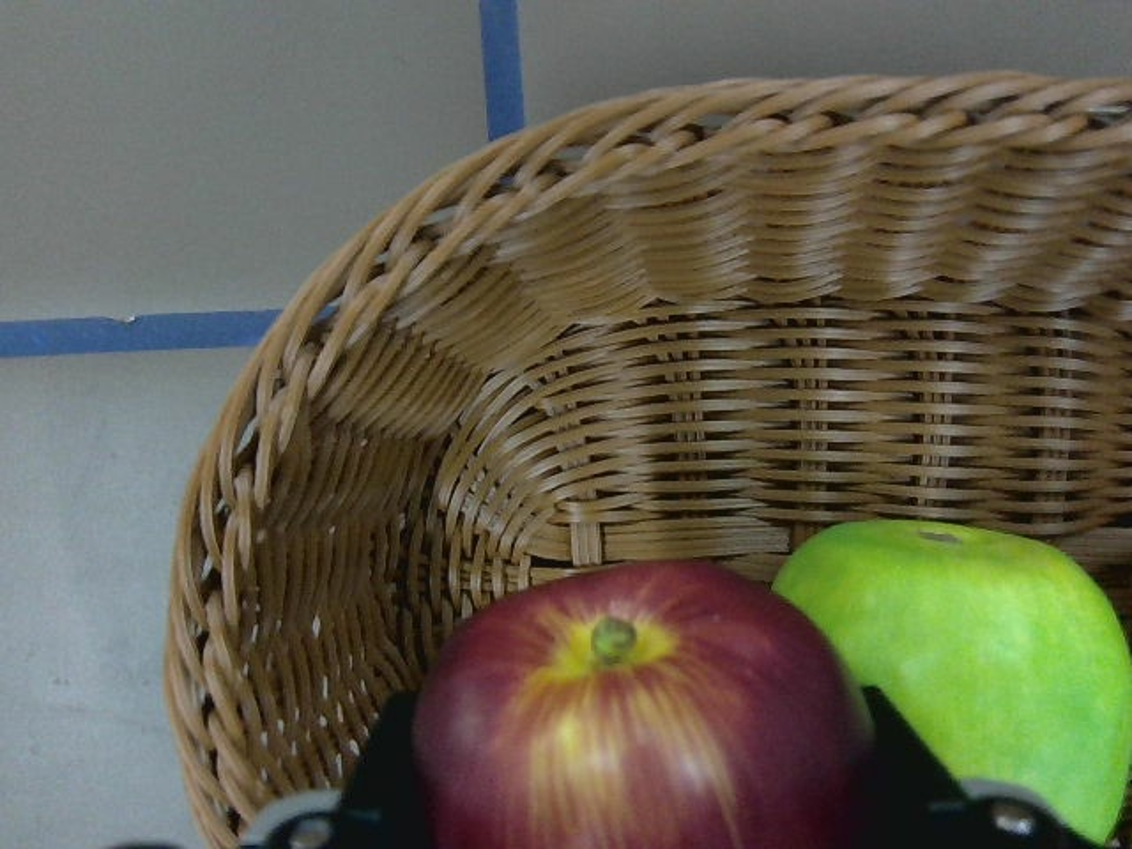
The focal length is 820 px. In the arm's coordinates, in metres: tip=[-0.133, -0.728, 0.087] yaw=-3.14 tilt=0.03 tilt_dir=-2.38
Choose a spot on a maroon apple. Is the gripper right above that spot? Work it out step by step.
Maroon apple: pixel (646, 706)
Where the gripper would land: (630, 720)
Offset right in the picture ≈ 0.001 m
Offset up in the picture ≈ 0.014 m
Picture right, in the arm's axes = (cos(yaw), sin(yaw)) = (cos(-3.14), sin(-3.14)) = (-1.000, -0.002)
Picture up, in the arm's axes = (-sin(yaw), cos(yaw)) = (0.002, -1.000)
Move = offset right · picture right + offset up · picture up = 0.001 · (-1.000, -0.002) + 0.014 · (0.002, -1.000) = (-0.001, -0.014) m
New position = tip + move = (-0.133, -0.728) + (-0.001, -0.014) = (-0.134, -0.742) m
Length of the move = √((-0.001)² + (-0.014)²) = 0.014 m
Lined up (within 0.02 m)? 0.014 < 0.02, so yes
